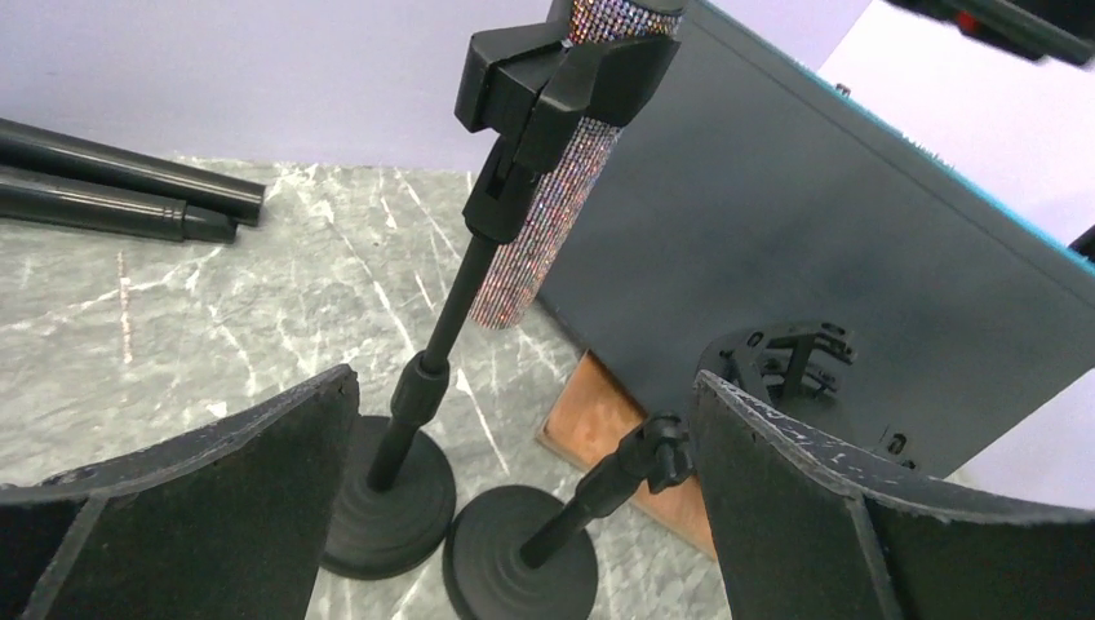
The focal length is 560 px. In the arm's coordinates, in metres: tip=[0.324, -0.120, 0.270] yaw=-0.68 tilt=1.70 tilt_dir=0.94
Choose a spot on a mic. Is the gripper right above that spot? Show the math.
Mic: at (511, 271)
Going straight down, the gripper lands: below the image
Gap right in the image ≈ 0.011 m
Gap up in the image ≈ 0.121 m
Image right, in the arm's axes = (cos(yaw), sin(yaw)) = (cos(-0.68), sin(-0.68)) = (0.778, -0.629)
Image up, in the arm's axes = (-sin(yaw), cos(yaw)) = (0.629, 0.778)
Move = gap right × image right + gap up × image up = 0.011 × (0.778, -0.629) + 0.121 × (0.629, 0.778) = (0.085, 0.087) m
Target = tip + move = (0.324, -0.120) + (0.085, 0.087) = (0.409, -0.033) m
Distance to move = √(0.085² + 0.087²) = 0.122 m
Lined up (within 0.02 m)? 0.122 ≥ 0.02, so no
